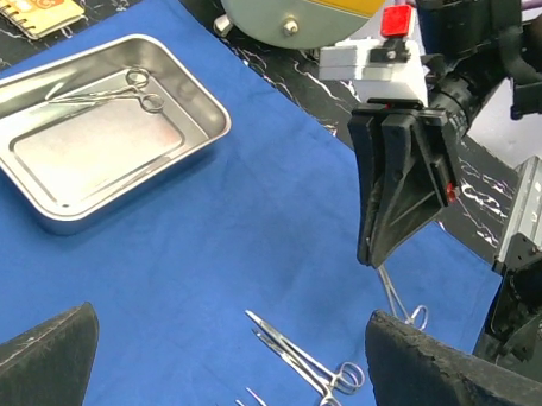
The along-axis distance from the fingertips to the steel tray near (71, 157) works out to 30.4cm.
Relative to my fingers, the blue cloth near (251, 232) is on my right.
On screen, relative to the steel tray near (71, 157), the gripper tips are lower.
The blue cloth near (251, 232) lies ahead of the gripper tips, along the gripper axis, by 27.3cm.
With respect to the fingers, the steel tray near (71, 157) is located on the left.
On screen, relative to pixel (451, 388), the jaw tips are higher.
